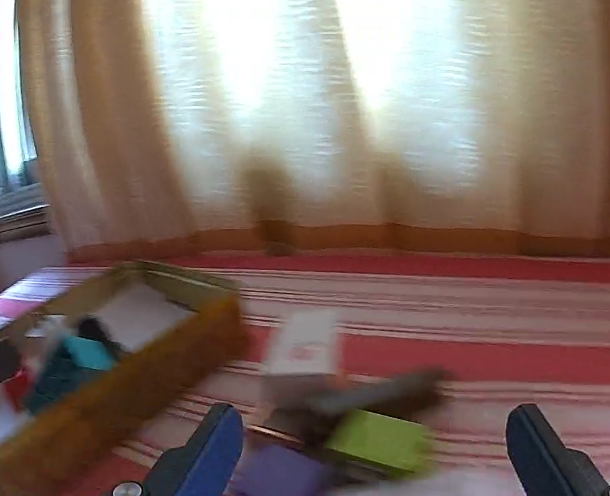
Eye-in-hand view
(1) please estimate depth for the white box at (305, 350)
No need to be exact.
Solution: 24 cm
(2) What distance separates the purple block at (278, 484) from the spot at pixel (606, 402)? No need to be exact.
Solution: 21 cm
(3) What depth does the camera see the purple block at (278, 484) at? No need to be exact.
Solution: 17 cm
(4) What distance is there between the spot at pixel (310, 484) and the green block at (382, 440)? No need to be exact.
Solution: 4 cm
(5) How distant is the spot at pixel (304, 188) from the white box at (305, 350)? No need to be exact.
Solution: 28 cm
